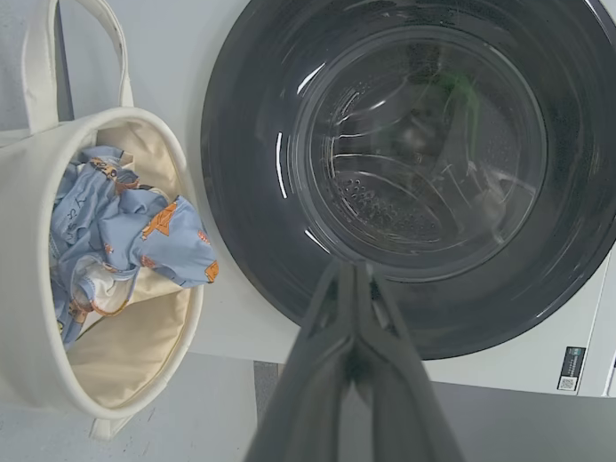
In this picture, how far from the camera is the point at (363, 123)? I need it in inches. Around 19.9 in.
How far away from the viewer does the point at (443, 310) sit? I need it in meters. Around 0.501 m.
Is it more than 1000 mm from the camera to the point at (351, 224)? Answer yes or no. No.
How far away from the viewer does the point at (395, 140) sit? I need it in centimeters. Around 49.7 cm.
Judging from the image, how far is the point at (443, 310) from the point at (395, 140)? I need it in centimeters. Around 20.7 cm.
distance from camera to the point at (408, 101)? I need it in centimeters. Around 48.6 cm.
